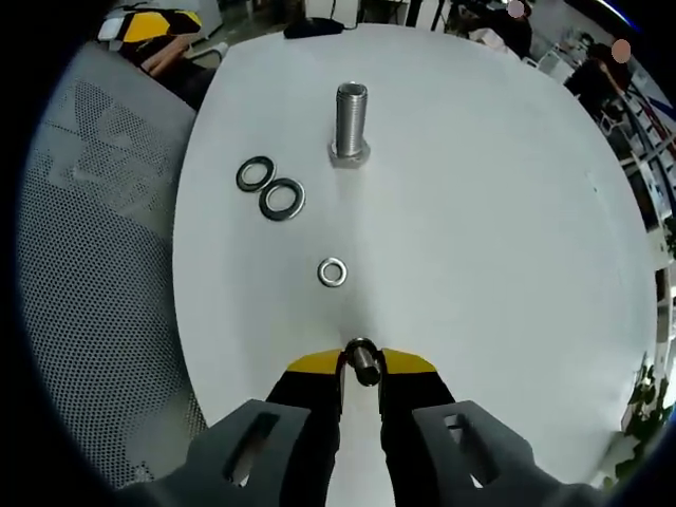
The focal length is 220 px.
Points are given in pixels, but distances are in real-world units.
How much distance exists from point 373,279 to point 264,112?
201mm

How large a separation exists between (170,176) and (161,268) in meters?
0.101

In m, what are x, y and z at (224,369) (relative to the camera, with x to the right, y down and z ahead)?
(-0.091, 0.083, 0.126)

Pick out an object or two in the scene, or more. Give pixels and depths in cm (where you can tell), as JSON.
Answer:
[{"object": "white round table", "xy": [476, 211], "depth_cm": 16.7}, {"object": "small silver metal washer", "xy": [362, 358]}]

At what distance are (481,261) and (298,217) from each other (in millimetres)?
145

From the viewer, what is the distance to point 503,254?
15.8cm

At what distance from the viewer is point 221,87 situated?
0.210m

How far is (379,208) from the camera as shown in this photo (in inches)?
6.41

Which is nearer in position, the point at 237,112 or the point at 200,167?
the point at 200,167

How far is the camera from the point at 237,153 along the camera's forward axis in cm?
17.3

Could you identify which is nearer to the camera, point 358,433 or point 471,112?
point 358,433

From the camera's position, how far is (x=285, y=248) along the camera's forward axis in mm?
152

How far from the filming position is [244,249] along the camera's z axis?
15.0 cm

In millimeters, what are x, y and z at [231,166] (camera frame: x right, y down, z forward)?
(-107, -78, 170)

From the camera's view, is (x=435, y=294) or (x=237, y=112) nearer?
(x=435, y=294)

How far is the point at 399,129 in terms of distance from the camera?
0.188 m

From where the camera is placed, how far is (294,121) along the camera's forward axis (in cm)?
18.5

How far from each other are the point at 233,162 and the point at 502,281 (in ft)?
0.831
